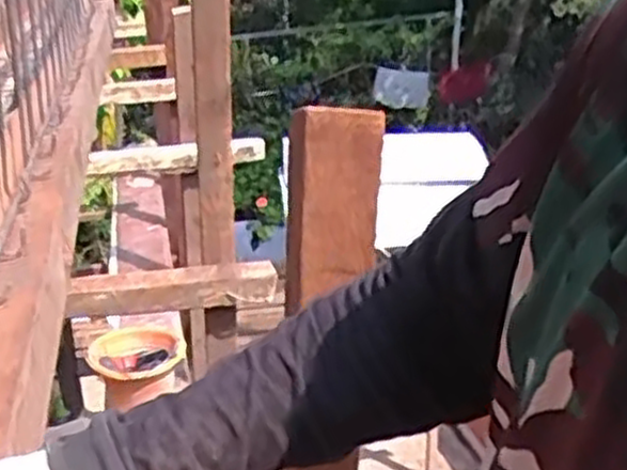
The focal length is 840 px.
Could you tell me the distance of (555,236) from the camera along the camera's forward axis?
0.306 m

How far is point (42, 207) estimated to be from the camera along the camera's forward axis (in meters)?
1.192

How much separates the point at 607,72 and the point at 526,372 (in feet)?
0.353

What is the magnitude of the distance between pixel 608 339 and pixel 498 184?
0.159m

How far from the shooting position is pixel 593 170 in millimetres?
297

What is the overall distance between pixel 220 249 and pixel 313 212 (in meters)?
0.734

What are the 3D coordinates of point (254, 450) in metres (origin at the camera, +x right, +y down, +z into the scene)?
(-0.033, 0.120, 0.463)

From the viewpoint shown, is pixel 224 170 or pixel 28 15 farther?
pixel 28 15

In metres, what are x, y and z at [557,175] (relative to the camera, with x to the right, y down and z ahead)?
(0.083, -0.020, 0.315)

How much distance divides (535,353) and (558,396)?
3.9cm

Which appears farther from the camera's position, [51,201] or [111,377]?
[111,377]

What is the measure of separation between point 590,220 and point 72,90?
1.656 meters

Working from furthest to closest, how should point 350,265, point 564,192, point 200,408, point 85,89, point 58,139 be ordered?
point 85,89 > point 58,139 > point 350,265 > point 200,408 > point 564,192

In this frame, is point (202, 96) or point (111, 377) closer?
point (202, 96)

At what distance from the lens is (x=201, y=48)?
1.181 meters

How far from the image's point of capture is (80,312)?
122.8 centimetres

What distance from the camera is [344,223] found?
560 millimetres

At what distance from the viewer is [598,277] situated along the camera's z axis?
0.262 metres

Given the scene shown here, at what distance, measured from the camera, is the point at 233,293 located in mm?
1280

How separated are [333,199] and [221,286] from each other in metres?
0.738

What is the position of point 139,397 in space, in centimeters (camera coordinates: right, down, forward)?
(-40.3, 37.8, 189.5)

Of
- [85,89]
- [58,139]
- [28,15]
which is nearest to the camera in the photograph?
[58,139]

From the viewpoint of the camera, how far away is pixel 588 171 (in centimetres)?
29.9
